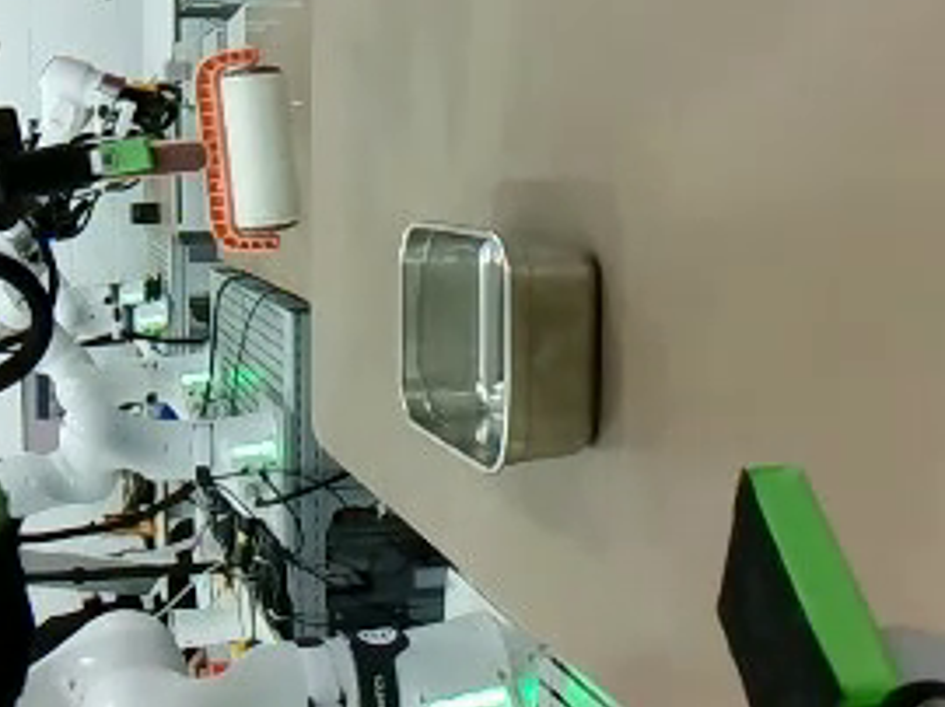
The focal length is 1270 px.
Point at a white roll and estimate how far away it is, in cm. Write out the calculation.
Position in the image: (257, 99)
Edge pixels: (251, 67), (268, 227)
Span in the image = sqrt((268 - 251)^2 + (227 - 67)^2) = 161 px
Real span: about 10.5 cm
Depth = focal length * real span / span in the image = 1270 * 10.5 / 161 = 82.8 cm
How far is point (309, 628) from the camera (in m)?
2.129
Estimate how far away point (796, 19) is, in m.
0.483
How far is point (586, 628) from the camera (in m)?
0.648
